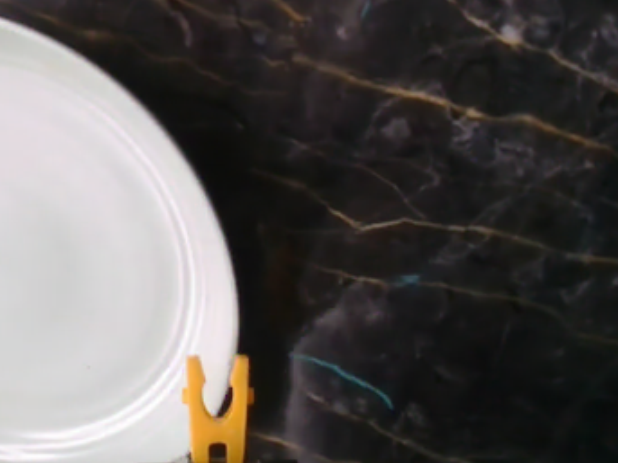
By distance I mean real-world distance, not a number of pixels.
Prompt: Work out how far the point at (445, 204) is from the point at (116, 8).
Response: roughly 12.7 cm

Prompt: How far off is the point at (116, 8) from whoever took this picture?
Response: roughly 26.7 cm

Prompt: Please identify which of the point at (83, 458) and the point at (4, 36) is nearest the camera.
Response: the point at (4, 36)

Prompt: Depth reading at the point at (431, 9)?
Response: roughly 25.4 cm

Prompt: What depth does the camera see the point at (445, 204) at?
Response: roughly 27.7 cm

Prompt: What's the 3D distance the point at (431, 9) to the point at (4, 36)?
Response: roughly 13.3 cm

Prompt: Distance of the point at (586, 339) from the lens?
Response: roughly 28.9 cm

Prompt: Where along the depth axis is the point at (76, 35), counting from the camera?
Response: roughly 27.3 cm

